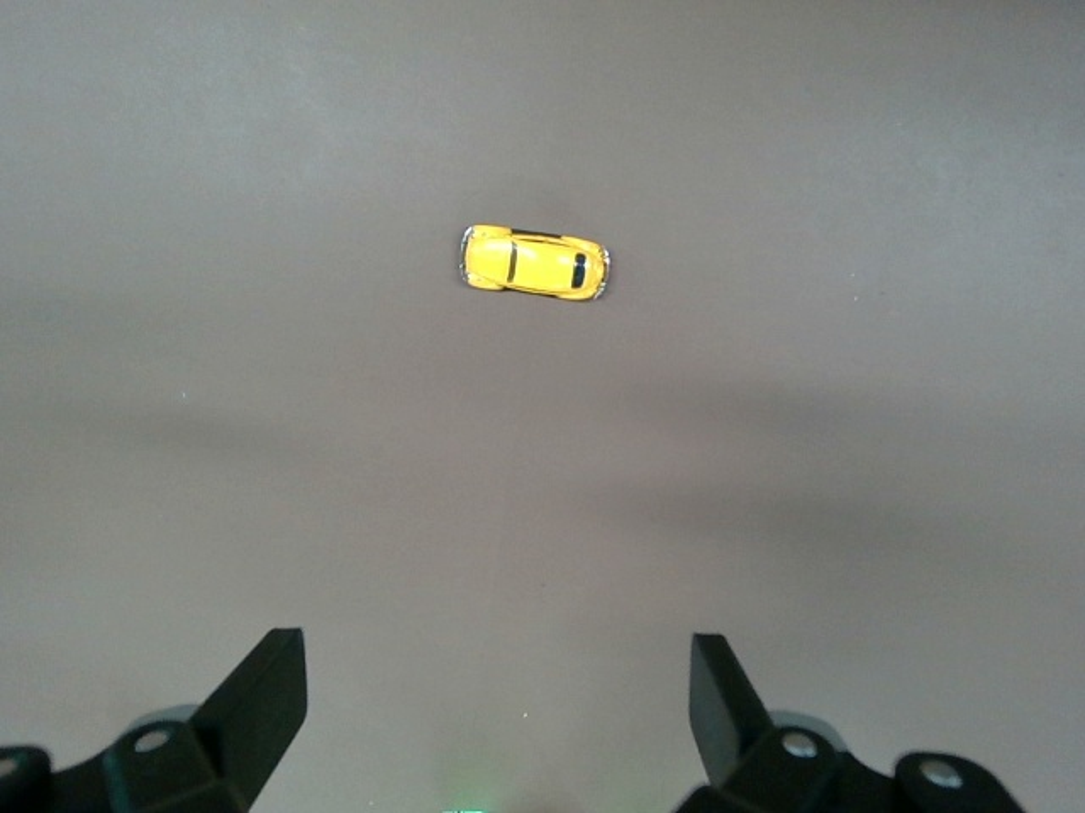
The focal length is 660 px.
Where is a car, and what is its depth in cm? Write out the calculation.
Position in the image: (534, 261)
Edge pixels: (462, 254), (608, 272)
Apparent size = √((608 − 462)² + (272 − 254)²) = 147 px
Physical size ≈ 11.1 cm
Distance = focal length × physical size ÷ apparent size = 660 × 11.1 ÷ 147 = 49.8 cm
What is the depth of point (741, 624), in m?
0.592
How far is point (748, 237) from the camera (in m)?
0.506
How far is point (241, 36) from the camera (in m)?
0.475
